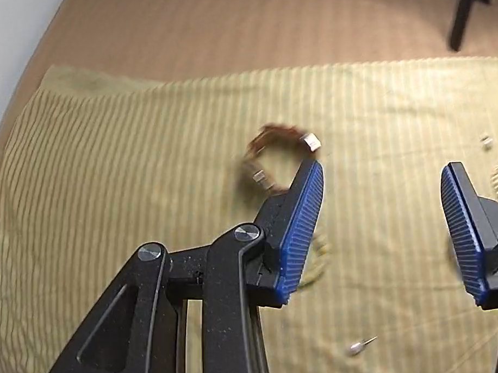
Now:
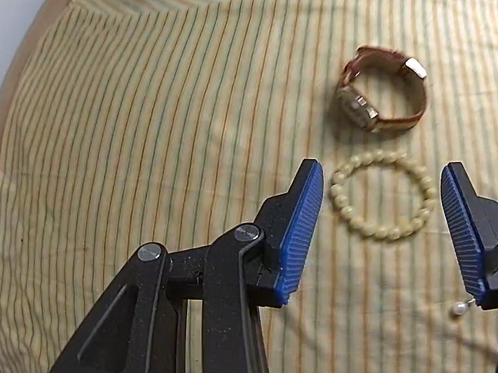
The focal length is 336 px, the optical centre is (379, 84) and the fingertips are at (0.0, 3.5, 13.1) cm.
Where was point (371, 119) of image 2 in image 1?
[268, 190]
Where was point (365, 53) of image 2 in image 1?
[266, 131]
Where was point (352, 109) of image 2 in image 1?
[255, 181]
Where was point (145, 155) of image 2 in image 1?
[104, 217]
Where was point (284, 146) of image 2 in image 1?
[205, 210]
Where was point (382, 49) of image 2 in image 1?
[282, 126]
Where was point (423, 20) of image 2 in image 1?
[326, 92]
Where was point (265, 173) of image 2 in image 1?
[191, 231]
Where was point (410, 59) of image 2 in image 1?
[305, 134]
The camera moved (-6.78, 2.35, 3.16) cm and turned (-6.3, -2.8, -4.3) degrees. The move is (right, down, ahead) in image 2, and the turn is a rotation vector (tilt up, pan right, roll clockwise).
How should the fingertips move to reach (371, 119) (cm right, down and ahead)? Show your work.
Same point in image 1: (268, 190)
Lens distortion: too large to triangulate
Depth by eye ≈ 20.1 cm
Right of the camera = (x − centre x) × depth / focal length = (371 − 379) × 20.1 / 336 = -0.5 cm
Down from the camera = (y − centre y) × depth / focal length = (119 − 84) × 20.1 / 336 = 2.1 cm
From the fingertips = (right, down, depth) − fingertips = (-0.5, 2.1, 20.1) − (0.0, 3.5, 13.1) = (-0.5, -1.4, 7.0) cm
Between the fingers? no
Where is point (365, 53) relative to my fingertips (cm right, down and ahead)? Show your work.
Same point in image 1: (266, 131)
Lens distortion: too large to triangulate
Depth by eye ≈ 22.6 cm
Right of the camera = (x − centre x) × depth / focal length = (365 − 379) × 22.6 / 336 = -0.9 cm
Down from the camera = (y − centre y) × depth / focal length = (53 − 84) × 22.6 / 336 = -2.1 cm
From the fingertips = (right, down, depth) − fingertips = (-0.9, -2.1, 22.6) − (0.0, 3.5, 13.1) = (-0.9, -5.6, 9.5) cm
Between the fingers? no
